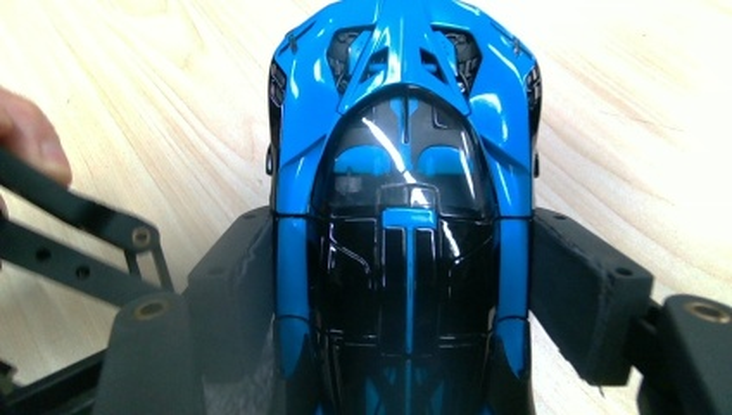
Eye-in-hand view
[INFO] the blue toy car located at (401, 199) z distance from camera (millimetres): 75
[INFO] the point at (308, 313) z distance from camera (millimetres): 80
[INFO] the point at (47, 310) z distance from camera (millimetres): 178
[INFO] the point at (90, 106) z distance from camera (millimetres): 221
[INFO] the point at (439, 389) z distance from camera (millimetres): 76
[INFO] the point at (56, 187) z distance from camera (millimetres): 104
